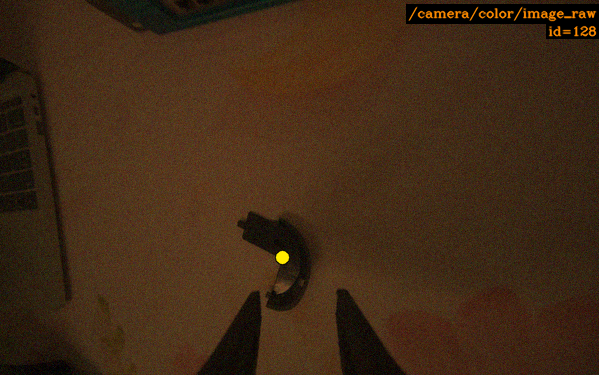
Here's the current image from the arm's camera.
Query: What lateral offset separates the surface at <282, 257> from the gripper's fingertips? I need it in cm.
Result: left by 1.1 centimeters
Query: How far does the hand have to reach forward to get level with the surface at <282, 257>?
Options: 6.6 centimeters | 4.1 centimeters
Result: 4.1 centimeters
